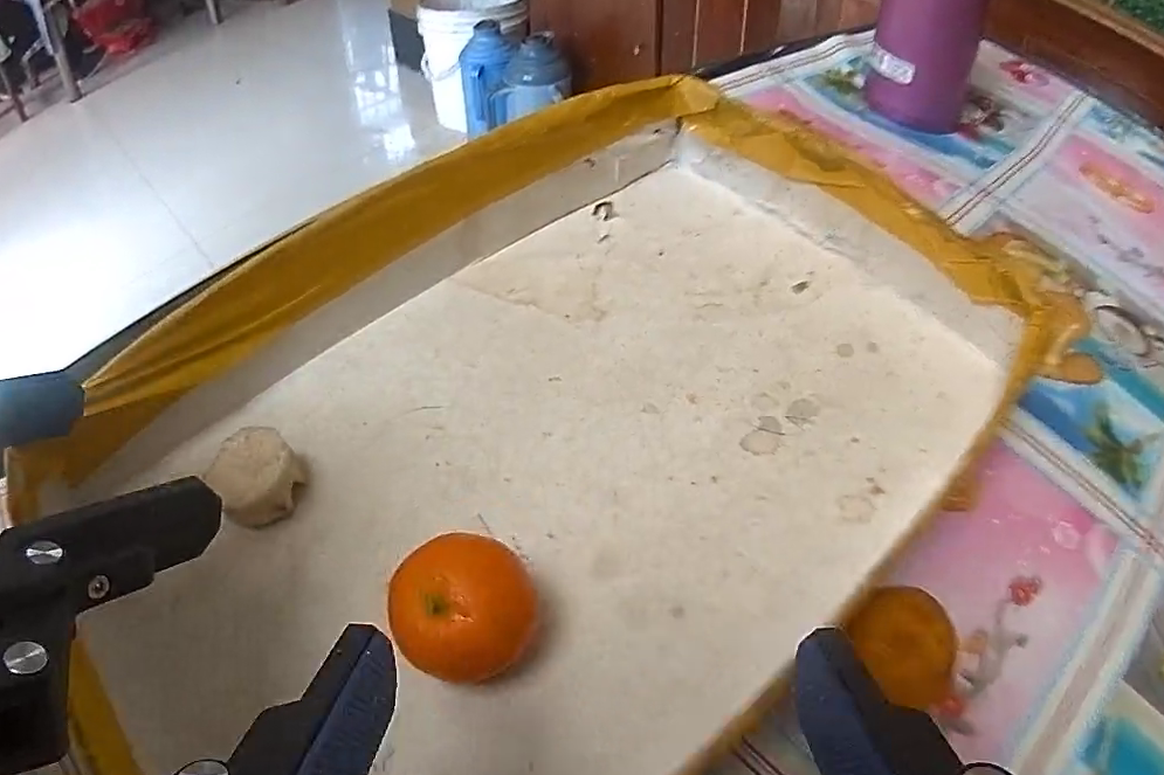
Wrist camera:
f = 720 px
1. Hit the tray at x=406, y=195 sideways toward the farthest side edge of the frame. Which way is that, left or right?
right
2. Which half of a mirrored copy of this photo contains the part of the tray at x=406, y=195, left or right?
right
